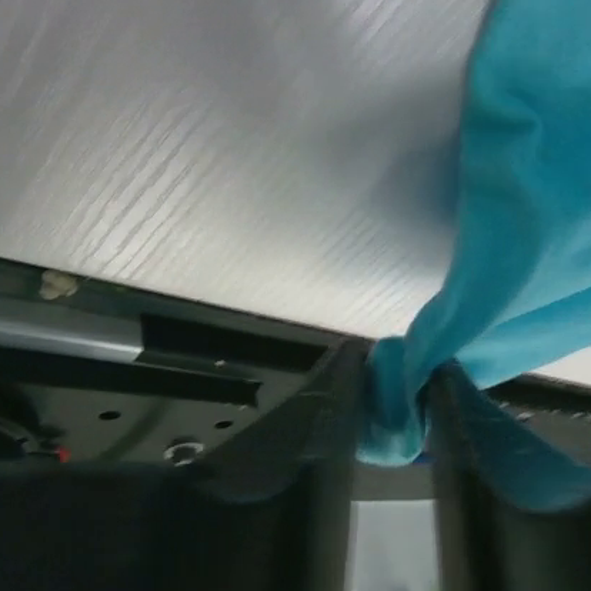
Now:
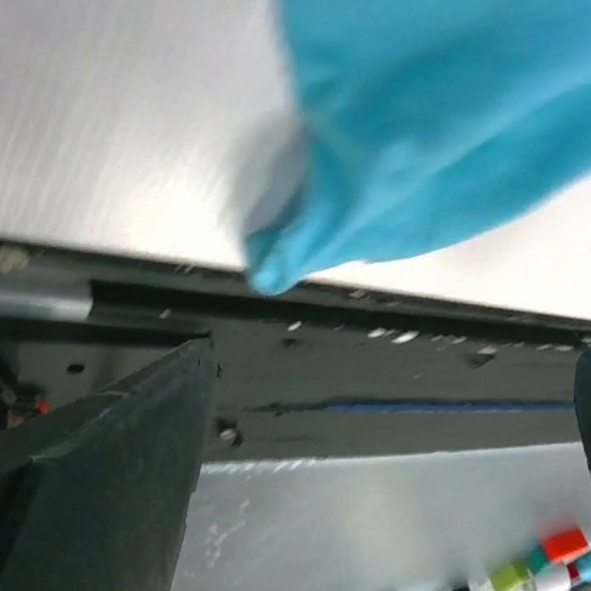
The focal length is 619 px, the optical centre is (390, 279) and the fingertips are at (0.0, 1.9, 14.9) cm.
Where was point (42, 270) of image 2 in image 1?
[87, 298]
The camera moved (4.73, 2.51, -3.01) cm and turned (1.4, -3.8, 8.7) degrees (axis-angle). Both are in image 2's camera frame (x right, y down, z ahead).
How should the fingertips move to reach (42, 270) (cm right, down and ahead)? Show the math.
In image 1: (87, 298)
Lens distortion: small
With the camera's turn undone = (87, 298) rotated by (-1.4, 3.8, -8.7) degrees = (143, 354)
Shift in x = 143 - 42 = 101 px
Pixels from centre = 143 - 390 = -247 px
Depth = (focal length * move right - pixels from centre * move ahead) / shift = (619 * 4.73 - (-247) * (-3.01)) / 101 = (2927.87 - 743.47) / 101 = 2184.4 / 101 = 21.6 cm
Right of the camera = (x - centre x) * depth / focal length = (42 - 390) * 21.6 / 619 = -12.1 cm
Down from the camera = (y - centre y) * depth / focal length = (270 - 279) * 21.6 / 619 = -0.3 cm
Offset = (right, down, depth) - fingertips = (-12.1, -0.3, 21.6) - (0.0, 1.9, 14.9) = (-12.1, -2.2, 6.7) cm
Between the fingers? no
